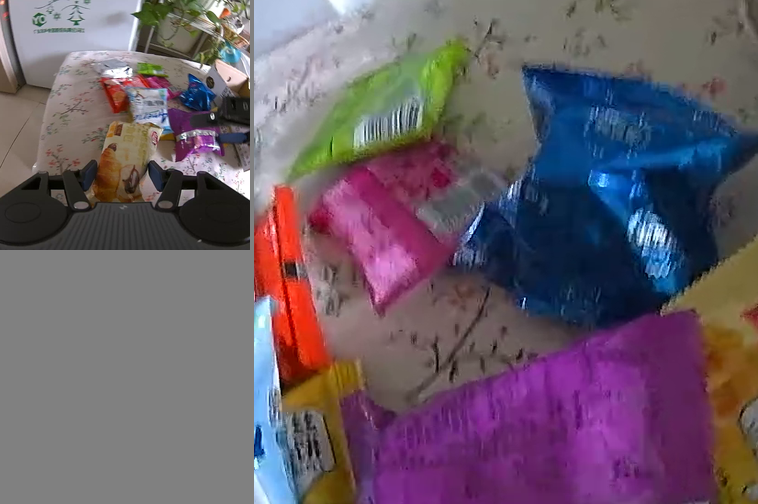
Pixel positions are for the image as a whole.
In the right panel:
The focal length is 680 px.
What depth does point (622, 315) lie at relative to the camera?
0.201 meters

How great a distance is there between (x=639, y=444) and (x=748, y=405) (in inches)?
1.34

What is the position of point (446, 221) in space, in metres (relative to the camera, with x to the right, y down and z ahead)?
(-0.022, -0.011, 0.251)

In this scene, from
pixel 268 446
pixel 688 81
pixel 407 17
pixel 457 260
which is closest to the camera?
pixel 268 446

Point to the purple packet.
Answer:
(531,455)

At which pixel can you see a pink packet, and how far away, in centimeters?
(398, 221), 25.6 centimeters

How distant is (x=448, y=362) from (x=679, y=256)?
0.285 ft

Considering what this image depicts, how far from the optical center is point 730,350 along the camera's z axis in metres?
0.174

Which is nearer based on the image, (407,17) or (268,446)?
(268,446)

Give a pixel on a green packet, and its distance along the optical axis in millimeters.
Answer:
(389, 116), 280 millimeters

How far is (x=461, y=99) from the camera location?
314 millimetres

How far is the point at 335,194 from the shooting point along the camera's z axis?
0.279 m

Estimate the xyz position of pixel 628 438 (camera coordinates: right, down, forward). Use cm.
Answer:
(3.0, 4.4, 15.9)

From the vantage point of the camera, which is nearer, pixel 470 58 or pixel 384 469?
pixel 384 469

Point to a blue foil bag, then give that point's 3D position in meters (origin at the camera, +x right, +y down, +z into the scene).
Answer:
(618, 199), at (0.032, -0.015, 0.192)

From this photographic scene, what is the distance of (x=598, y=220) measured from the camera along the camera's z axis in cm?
19.4

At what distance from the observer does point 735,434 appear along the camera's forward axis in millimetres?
167

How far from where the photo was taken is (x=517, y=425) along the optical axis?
164 mm

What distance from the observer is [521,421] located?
16.5cm

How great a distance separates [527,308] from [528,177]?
0.144 feet

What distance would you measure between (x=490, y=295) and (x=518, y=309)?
1.3cm
